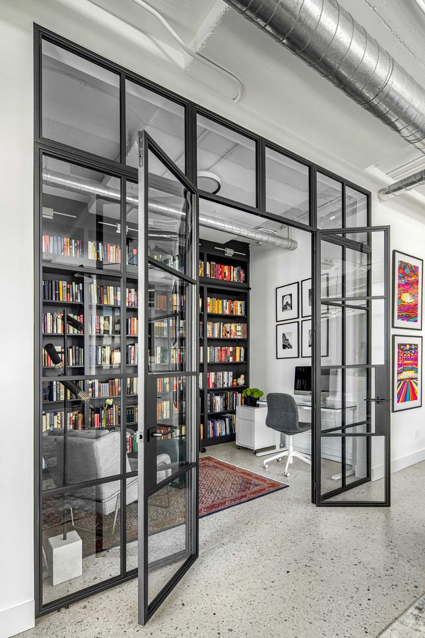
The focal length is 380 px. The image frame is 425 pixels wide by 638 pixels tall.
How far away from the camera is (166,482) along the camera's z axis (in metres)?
2.11

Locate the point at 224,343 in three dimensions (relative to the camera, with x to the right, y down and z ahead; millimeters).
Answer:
(186, 400, 6027)

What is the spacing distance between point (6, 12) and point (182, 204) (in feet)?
4.15

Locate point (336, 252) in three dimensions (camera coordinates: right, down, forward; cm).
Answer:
(118, -63, 357)

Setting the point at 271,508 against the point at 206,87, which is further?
the point at 271,508

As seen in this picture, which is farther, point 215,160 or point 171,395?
point 215,160

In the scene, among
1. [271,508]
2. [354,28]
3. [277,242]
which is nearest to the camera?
[354,28]

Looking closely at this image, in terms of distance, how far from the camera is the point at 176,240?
2.31 meters

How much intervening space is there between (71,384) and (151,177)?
1.20 metres

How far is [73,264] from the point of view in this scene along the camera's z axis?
6.69ft

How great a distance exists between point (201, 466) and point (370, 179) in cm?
369

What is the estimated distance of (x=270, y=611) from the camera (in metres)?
1.94

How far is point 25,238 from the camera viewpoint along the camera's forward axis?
6.14ft

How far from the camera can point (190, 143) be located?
2.56 metres

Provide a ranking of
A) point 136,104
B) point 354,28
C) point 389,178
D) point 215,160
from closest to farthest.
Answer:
point 354,28 < point 136,104 < point 215,160 < point 389,178

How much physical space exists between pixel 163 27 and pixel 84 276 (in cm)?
153

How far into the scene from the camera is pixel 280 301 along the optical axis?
5.65 metres

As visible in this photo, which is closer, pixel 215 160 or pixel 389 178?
pixel 215 160

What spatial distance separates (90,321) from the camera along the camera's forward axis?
2.10m

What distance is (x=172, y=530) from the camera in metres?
2.20

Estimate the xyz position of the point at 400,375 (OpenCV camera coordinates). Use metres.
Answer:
(2.19, 0.66, 4.38)

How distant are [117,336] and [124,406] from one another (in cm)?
41

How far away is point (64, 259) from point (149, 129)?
1043 millimetres
